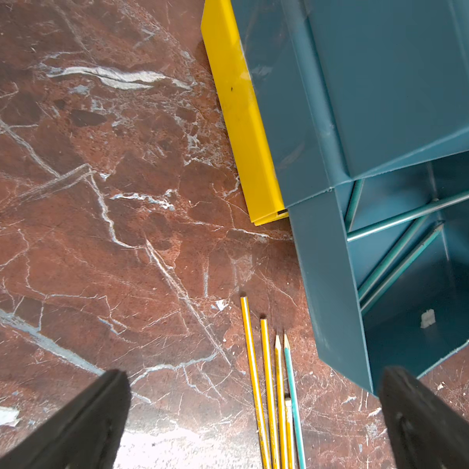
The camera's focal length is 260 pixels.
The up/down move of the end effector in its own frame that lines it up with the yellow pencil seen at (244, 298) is 9.2 centimetres down.
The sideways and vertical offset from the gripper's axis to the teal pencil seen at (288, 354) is 3.7 centimetres to the right and 14.8 centimetres down.
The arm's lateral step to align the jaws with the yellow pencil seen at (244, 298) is 1.0 centimetres to the left.
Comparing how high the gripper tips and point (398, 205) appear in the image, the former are lower.
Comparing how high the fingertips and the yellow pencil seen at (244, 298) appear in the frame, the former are lower.
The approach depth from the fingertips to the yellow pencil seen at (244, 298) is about 15.2 centimetres.
